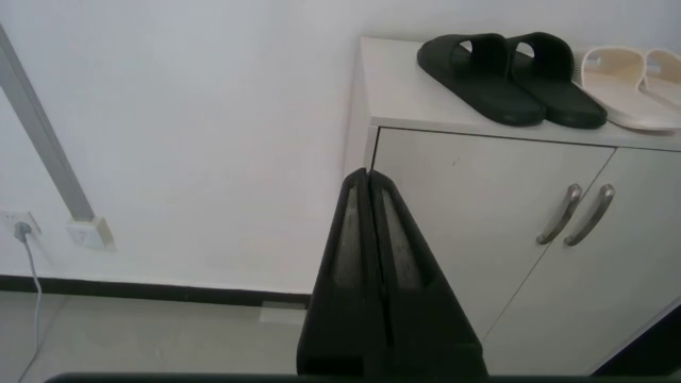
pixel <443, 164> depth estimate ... 16in
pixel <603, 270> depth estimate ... 21in
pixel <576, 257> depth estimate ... 20in
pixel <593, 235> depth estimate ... 19in
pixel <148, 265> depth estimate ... 38in
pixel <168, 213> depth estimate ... 34in
